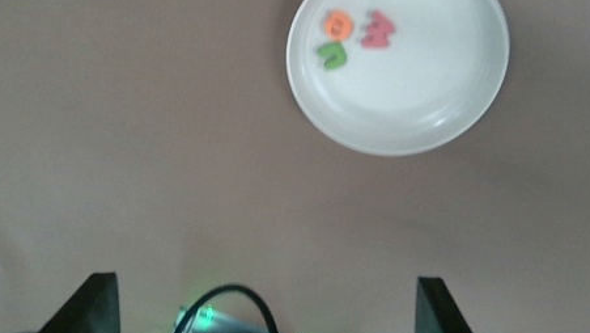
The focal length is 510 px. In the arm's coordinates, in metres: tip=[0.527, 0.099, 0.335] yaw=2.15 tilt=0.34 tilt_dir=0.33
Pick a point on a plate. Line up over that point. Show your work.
Plate: pixel (397, 58)
Where the gripper would land: (321, 11)
Gap right in the picture ≈ 0.072 m
Gap up in the picture ≈ -0.045 m
Picture right, in the arm's axes = (cos(yaw), sin(yaw)) = (cos(2.15), sin(2.15)) = (-0.547, 0.837)
Picture up, in the arm's axes = (-sin(yaw), cos(yaw)) = (-0.837, -0.547)
Move = gap right · picture right + gap up · picture up = 0.072 · (-0.547, 0.837) + (-0.045) · (-0.837, -0.547) = (-0.002, 0.085) m
New position = tip + move = (0.527, 0.099) + (-0.002, 0.085) = (0.525, 0.184) m
Length of the move = √((-0.002)² + 0.085²) = 0.085 m
Lined up already (within 0.02 m)? 0.085 ≥ 0.02, so no
